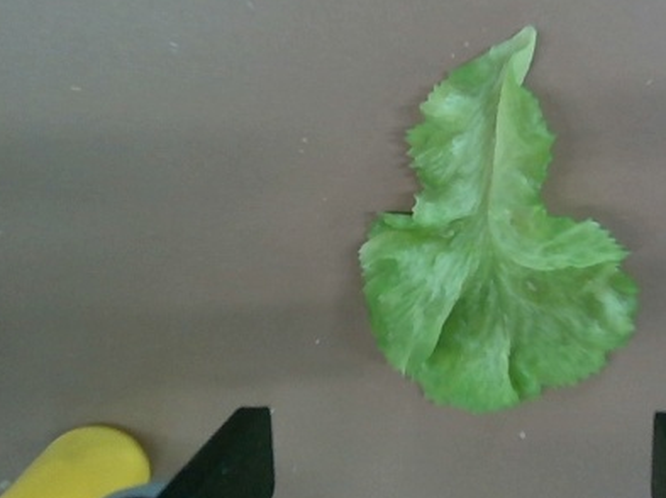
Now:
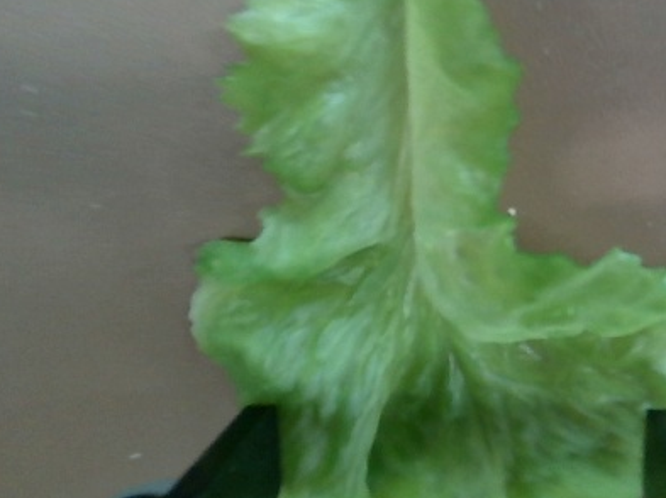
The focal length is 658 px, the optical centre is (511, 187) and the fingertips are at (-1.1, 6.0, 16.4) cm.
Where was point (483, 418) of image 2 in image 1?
[504, 316]
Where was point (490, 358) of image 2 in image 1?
[511, 284]
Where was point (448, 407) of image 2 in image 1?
[487, 308]
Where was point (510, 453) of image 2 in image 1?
[514, 339]
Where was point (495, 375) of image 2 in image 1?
[514, 293]
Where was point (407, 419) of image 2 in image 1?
[462, 312]
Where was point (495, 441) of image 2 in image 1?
[508, 330]
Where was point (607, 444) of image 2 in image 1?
[565, 338]
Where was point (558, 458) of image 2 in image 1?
[538, 344]
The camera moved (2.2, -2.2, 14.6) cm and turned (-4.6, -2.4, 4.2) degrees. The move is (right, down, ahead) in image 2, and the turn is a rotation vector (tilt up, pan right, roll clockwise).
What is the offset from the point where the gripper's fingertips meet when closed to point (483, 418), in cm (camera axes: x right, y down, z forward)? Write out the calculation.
Match in image 1: (504, 316)
Lens distortion: small
Without the rotation = (504, 316) rotated by (4.6, 2.4, -4.2) degrees = (539, 261)
Shift in y = 261 - 418 = -157 px
Pixels from centre = 261 - 187 = 74 px
Depth = (focal length * move down - pixels from centre * move ahead) / shift = (658 * (-2.2) - 74 * 14.6) / (-157) = (-1447.6 - 1080.4) / (-157) = -2528 / (-157) = 16.1 cm
Right of the camera = (x - centre x) * depth / focal length = (483 - 511) * 16.1 / 658 = -0.7 cm
Down from the camera = (y - centre y) * depth / focal length = (418 - 187) * 16.1 / 658 = 5.7 cm
Offset = (right, down, depth) - fingertips = (-0.7, 5.7, 16.1) - (-1.1, 6.0, 16.4) = (0.4, -0.3, -0.3) cm
Between the fingers? yes
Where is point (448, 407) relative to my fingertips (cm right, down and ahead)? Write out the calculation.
Match in image 1: (487, 308)
Lens distortion: small
Without the rotation = (487, 308) rotated by (4.6, 2.4, -4.2) degrees = (522, 254)
Shift in y = 254 - 407 = -153 px
Pixels from centre = 254 - 187 = 67 px
Depth = (focal length * move down - pixels from centre * move ahead) / shift = (658 * (-2.2) - 67 * 14.6) / (-153) = (-1447.6 - 978.2) / (-153) = -2425.8 / (-153) = 15.9 cm
Right of the camera = (x - centre x) * depth / focal length = (448 - 511) * 15.9 / 658 = -1.5 cm
Down from the camera = (y - centre y) * depth / focal length = (407 - 187) * 15.9 / 658 = 5.3 cm
Offset = (right, down, depth) - fingertips = (-1.5, 5.3, 15.9) - (-1.1, 6.0, 16.4) = (-0.4, -0.7, -0.5) cm
Between the fingers? yes
